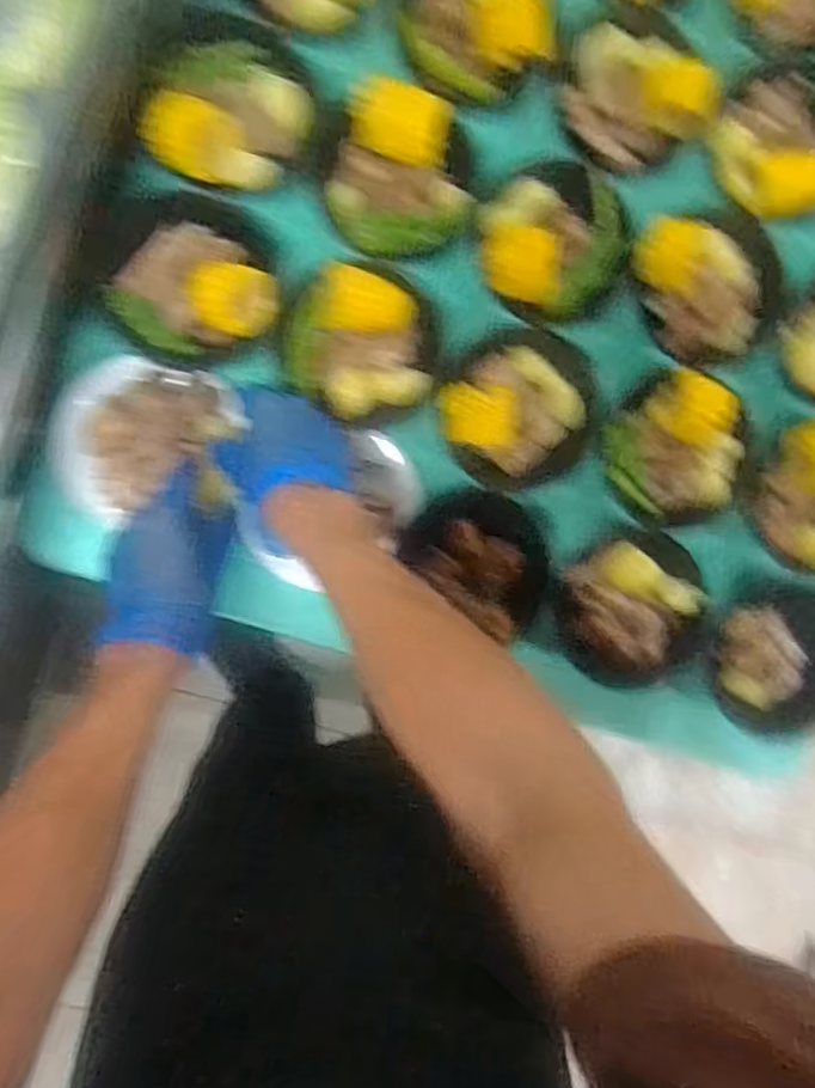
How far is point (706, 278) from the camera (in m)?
0.626
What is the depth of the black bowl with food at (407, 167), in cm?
61.5
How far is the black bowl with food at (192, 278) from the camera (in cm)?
59.4
